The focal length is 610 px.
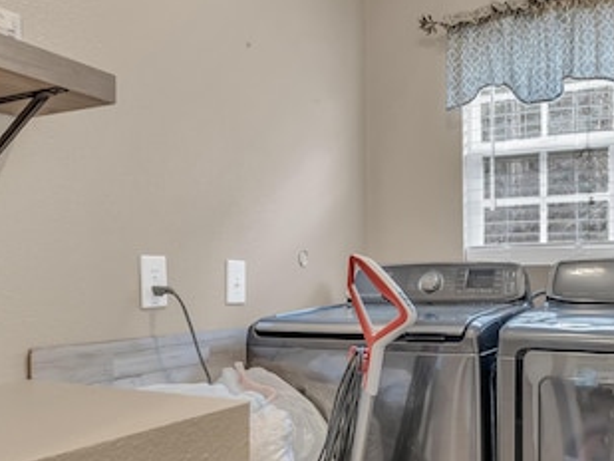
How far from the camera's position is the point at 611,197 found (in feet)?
7.28

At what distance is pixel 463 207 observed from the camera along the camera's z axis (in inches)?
99.3

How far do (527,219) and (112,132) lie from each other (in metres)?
1.60

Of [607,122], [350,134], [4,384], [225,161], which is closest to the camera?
[4,384]

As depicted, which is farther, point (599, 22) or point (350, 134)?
point (350, 134)

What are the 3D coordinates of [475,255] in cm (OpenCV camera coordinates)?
(72, 10, 248)

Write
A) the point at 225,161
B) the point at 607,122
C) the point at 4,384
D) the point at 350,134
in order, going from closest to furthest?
the point at 4,384
the point at 225,161
the point at 607,122
the point at 350,134

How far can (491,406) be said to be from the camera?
1.50 meters

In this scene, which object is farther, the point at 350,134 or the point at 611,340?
the point at 350,134

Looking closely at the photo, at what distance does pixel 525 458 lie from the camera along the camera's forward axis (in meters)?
1.44

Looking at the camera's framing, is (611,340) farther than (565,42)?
No

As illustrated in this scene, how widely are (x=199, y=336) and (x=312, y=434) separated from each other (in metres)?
0.42

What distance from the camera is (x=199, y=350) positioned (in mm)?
1734

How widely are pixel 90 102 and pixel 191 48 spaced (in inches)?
25.1

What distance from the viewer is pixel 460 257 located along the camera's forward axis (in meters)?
2.52

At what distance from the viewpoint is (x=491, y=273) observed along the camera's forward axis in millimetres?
2073

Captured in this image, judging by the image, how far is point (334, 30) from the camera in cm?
255

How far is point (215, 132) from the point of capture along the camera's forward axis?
1.87 m

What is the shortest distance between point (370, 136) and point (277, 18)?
2.54 feet

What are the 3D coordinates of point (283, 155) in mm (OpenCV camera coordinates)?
(-71, -259, 2174)

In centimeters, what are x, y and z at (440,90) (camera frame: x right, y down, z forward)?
(59, -61, 261)

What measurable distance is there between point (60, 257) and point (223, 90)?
74 cm

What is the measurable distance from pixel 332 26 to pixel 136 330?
5.05 ft
